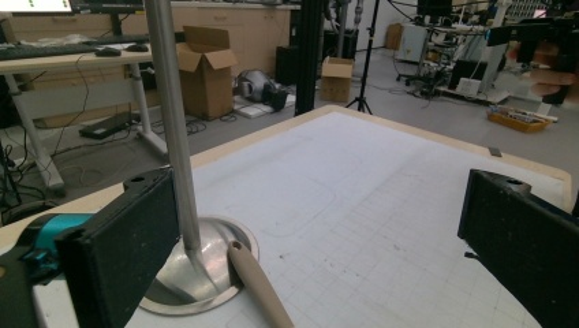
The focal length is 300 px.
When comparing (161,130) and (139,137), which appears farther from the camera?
(161,130)

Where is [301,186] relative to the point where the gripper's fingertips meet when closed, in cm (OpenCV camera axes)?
(0.9, 2.9, 37.2)

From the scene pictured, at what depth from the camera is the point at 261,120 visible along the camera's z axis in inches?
96.93

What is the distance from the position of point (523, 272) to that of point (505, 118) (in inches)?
129.23

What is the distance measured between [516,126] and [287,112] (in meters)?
2.046

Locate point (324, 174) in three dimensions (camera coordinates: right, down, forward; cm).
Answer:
(6.1, 1.8, 52.4)

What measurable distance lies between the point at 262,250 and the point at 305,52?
4.754 ft

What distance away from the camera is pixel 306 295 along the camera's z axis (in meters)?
0.307

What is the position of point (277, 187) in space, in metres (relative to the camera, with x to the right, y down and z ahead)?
(-0.019, 0.038, 0.480)

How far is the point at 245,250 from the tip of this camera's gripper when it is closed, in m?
0.238

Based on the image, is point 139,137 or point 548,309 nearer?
point 548,309

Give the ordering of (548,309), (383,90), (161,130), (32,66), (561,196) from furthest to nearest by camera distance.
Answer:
(383,90) → (161,130) → (32,66) → (561,196) → (548,309)

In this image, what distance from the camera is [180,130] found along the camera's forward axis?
0.263m

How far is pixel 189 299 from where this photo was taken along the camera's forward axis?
0.292 metres

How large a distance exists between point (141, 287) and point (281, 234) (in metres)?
0.320

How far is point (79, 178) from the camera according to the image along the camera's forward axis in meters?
1.598

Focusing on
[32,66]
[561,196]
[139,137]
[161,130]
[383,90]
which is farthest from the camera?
[383,90]

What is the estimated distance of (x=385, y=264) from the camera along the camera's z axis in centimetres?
35.0

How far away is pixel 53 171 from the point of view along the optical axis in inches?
59.18

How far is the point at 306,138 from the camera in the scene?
654 mm

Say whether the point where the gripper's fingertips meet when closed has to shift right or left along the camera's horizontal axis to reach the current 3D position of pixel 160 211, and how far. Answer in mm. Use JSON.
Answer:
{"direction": "left", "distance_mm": 46}

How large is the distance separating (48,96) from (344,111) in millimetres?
1642

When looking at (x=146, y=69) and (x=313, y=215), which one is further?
(x=146, y=69)

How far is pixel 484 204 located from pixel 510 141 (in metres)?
2.914

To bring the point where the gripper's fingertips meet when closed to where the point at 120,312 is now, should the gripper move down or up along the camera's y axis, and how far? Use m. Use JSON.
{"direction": "down", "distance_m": 0.025}

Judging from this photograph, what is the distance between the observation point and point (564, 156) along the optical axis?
2.198 metres

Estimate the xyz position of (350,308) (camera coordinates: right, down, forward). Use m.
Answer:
(0.061, 0.145, 0.297)
